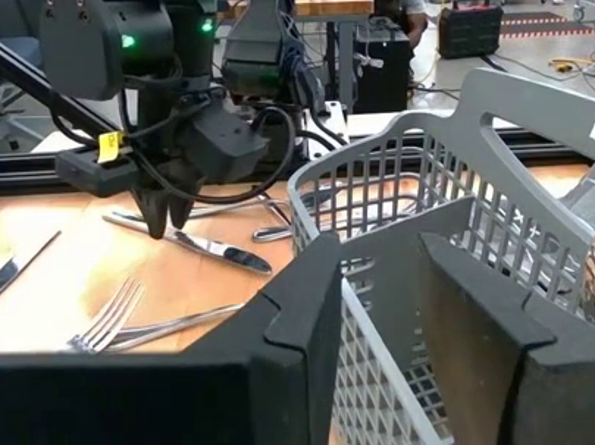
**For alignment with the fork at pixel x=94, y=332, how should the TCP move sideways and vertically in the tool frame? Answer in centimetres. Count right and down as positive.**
[-19.1, +18.0]

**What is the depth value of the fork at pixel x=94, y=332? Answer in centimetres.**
35.7

